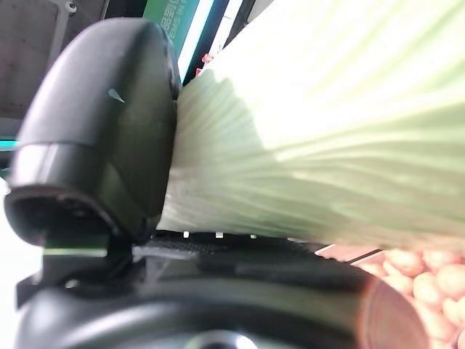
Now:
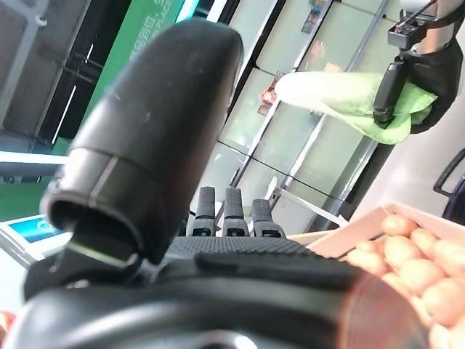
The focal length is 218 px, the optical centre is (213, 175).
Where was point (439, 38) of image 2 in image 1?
out of view
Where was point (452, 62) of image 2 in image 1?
out of view
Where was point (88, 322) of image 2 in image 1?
on the gripper
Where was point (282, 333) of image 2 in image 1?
on the gripper
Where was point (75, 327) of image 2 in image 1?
on the gripper
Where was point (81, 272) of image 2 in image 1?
on the gripper
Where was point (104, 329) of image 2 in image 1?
on the gripper
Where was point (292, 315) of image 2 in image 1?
on the gripper
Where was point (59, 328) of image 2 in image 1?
on the gripper
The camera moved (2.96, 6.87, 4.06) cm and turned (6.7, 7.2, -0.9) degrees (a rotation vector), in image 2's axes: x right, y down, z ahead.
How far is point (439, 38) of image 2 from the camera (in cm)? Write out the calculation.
Same point in image 1: out of view, so can't triangulate
Depth by eye ~ 27.6 cm
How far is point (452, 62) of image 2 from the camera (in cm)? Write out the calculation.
Same point in image 1: out of view, so can't triangulate
Depth by eye ~ 29.3 cm
